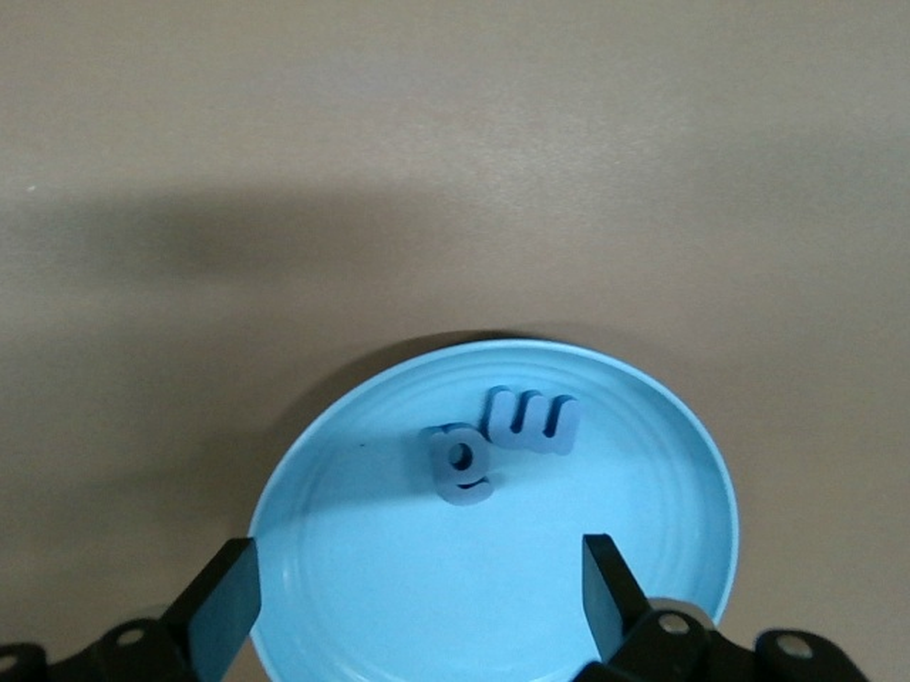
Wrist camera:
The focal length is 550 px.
Input: In the wrist view, how should the gripper be shifted to sit in line with the blue plate at 357,598? No need to be exact.
Output: 31 millimeters left, 55 millimeters down
Input: In this picture, how far from the camera is the blue plate at 357,598? No need to be exact.
Output: about 229 millimeters
